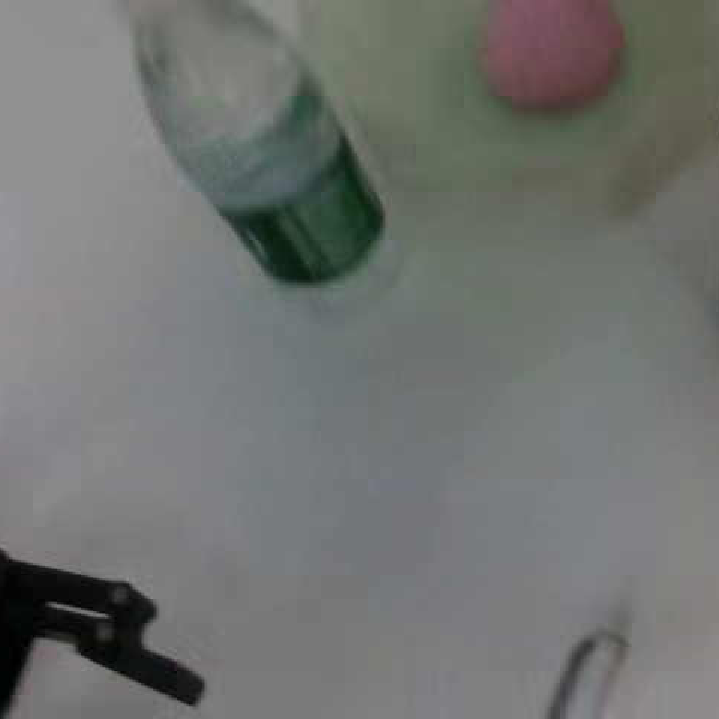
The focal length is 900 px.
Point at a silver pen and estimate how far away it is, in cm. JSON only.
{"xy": [583, 676], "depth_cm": 29.3}
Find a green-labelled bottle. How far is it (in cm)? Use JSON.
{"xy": [271, 167], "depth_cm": 32.5}
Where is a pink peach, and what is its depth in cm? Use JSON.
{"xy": [553, 45], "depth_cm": 40.5}
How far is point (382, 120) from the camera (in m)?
0.443
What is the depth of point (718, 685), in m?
0.291
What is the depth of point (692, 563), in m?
0.312
